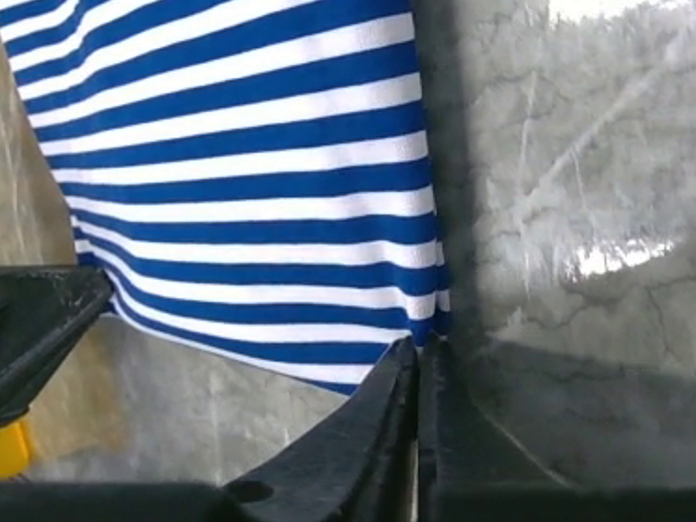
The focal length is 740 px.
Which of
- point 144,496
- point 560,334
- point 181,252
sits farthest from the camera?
point 181,252

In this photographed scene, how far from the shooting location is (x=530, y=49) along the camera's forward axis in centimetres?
11.3

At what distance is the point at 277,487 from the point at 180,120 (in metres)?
0.13

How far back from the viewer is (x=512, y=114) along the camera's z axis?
0.391 ft

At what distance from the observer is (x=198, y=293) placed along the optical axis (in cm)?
20.9

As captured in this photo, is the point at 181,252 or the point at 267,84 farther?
the point at 181,252

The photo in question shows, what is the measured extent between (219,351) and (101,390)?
0.18 metres

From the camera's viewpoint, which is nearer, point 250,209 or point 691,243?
point 691,243

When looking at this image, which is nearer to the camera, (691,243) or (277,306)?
(691,243)

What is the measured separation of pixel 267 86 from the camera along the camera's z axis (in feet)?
0.50

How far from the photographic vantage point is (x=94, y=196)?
0.26 m

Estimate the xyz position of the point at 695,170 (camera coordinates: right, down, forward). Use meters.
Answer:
(0.047, -0.012, 0.095)

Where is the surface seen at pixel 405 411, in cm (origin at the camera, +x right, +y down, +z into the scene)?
(0.9, 2.3, 11.4)

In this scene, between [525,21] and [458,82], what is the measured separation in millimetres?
18

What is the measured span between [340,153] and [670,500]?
0.378 feet

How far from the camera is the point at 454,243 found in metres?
0.14

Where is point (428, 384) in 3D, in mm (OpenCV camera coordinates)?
(13, 20, 117)

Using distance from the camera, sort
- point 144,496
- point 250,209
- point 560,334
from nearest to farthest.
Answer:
point 144,496, point 560,334, point 250,209

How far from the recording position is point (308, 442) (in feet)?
0.31

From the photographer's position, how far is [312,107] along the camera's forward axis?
0.14 meters

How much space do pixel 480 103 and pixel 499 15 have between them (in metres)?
0.01

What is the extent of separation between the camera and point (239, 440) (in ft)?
0.81

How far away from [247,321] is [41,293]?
129mm
